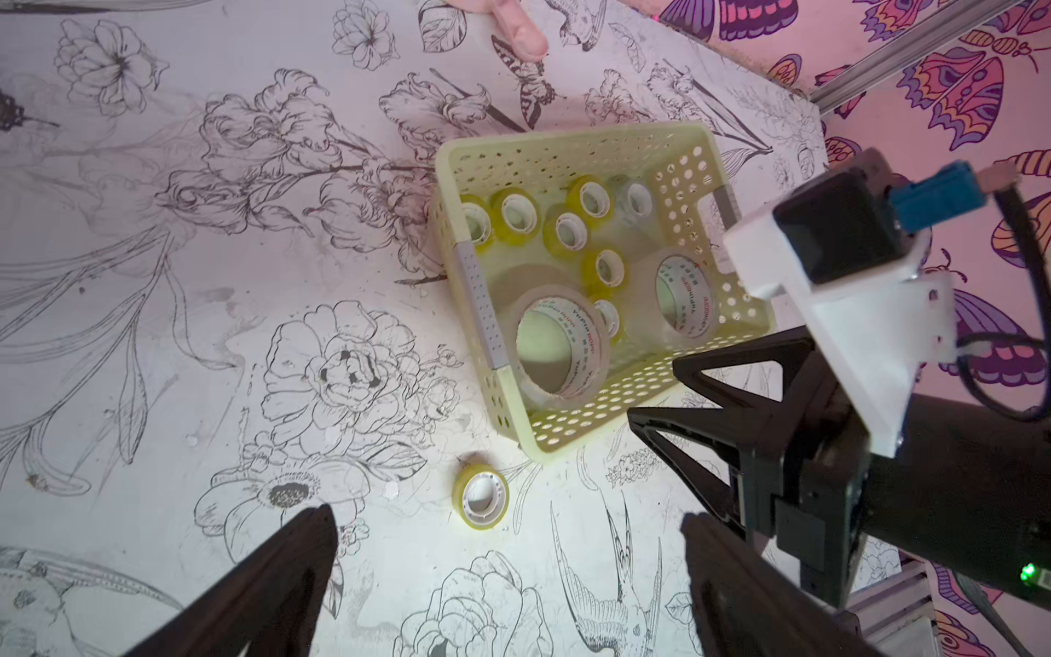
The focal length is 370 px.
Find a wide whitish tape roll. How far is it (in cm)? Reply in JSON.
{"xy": [654, 322], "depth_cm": 34.0}
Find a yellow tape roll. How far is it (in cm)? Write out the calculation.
Pixel: (479, 489)
Edges: (459, 474), (503, 517)
Apparent size = √((503 − 459)² + (517 − 474)²) = 62 px
Actual size ≈ 4.7 cm
Depth = focal length × actual size ÷ apparent size = 370 × 4.7 ÷ 62 = 28.0 cm
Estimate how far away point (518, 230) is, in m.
0.33
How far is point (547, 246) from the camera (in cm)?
35.7
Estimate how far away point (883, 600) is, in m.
0.48
